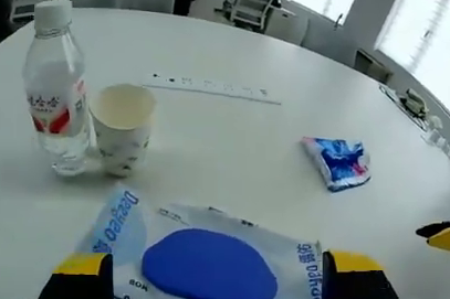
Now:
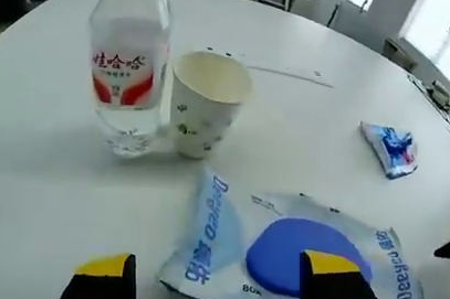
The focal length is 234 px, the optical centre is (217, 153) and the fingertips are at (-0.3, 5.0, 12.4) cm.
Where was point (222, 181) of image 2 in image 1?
[134, 195]
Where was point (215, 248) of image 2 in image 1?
[115, 248]
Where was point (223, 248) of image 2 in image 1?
[123, 250]
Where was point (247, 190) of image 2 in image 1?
[157, 203]
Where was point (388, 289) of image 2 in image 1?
out of view
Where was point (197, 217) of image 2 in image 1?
[98, 224]
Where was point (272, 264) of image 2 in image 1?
[164, 266]
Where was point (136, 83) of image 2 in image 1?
[57, 117]
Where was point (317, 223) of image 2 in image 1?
[223, 234]
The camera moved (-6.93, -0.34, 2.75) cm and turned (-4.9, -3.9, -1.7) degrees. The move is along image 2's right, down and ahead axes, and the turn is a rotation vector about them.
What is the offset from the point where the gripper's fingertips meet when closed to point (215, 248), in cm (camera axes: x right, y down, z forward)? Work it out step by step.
In image 1: (115, 248)
Lens distortion: too large to triangulate
Depth ≈ 14.1 cm
Right of the camera ≈ -0.2 cm
Down from the camera ≈ 6.1 cm
From the fingertips = (right, down, depth) − fingertips = (-0.2, 6.1, 14.1) − (-0.3, 5.0, 12.4) = (0.1, 1.1, 1.7) cm
Is that point where the fingertips would close? no
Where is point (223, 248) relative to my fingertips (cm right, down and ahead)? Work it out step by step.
In image 1: (123, 250)
Lens distortion: too large to triangulate
Depth ≈ 14.4 cm
Right of the camera ≈ 0.4 cm
Down from the camera ≈ 6.3 cm
From the fingertips = (right, down, depth) − fingertips = (0.4, 6.3, 14.4) − (-0.3, 5.0, 12.4) = (0.7, 1.3, 2.0) cm
Is that point where the fingertips would close? no
